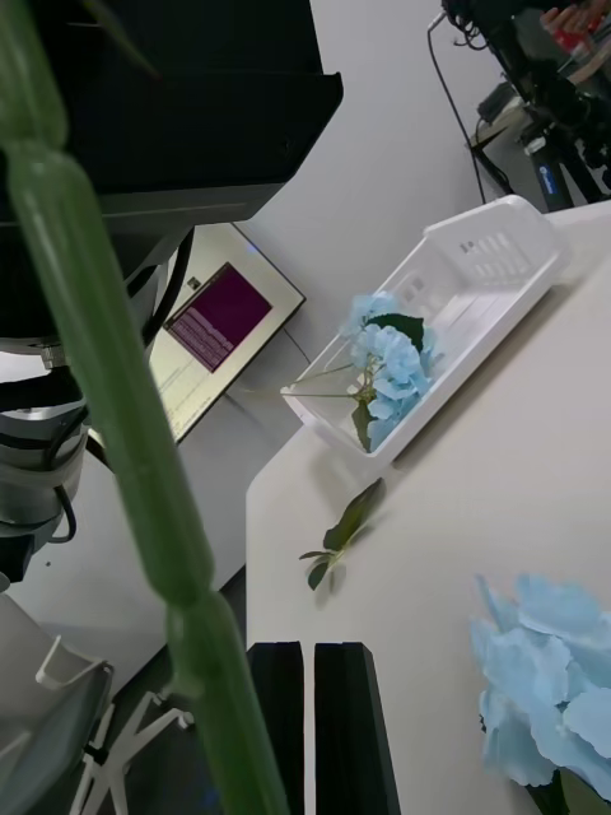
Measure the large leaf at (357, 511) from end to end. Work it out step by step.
Actual span ~ 10.5 cm
Edges: (328, 549), (382, 481)
Span in pixels = sqrt((382 - 328)**2 + (549 - 481)**2) = 87 px
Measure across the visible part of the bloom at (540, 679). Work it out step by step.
Actual span ~ 8.4 cm
Edges: (540, 577), (540, 785)
Span in pixels = 785 - 577 = 208 px
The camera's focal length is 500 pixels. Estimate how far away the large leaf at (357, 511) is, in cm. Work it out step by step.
Distance = focal length * actual span / span in pixels = 500 * 10.5 / 87 = 60.3 cm
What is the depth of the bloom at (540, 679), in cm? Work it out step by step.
Distance = focal length * actual span / span in pixels = 500 * 8.4 / 208 = 20.2 cm
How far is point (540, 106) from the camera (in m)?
0.895
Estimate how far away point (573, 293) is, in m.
0.570
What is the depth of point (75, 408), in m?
0.275
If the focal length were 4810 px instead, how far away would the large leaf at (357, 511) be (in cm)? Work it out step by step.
Distance = focal length * actual span / span in pixels = 4810 * 10.5 / 87 = 580.5 cm
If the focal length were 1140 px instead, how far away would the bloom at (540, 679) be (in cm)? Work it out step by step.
Distance = focal length * actual span / span in pixels = 1140 * 8.4 / 208 = 46.0 cm
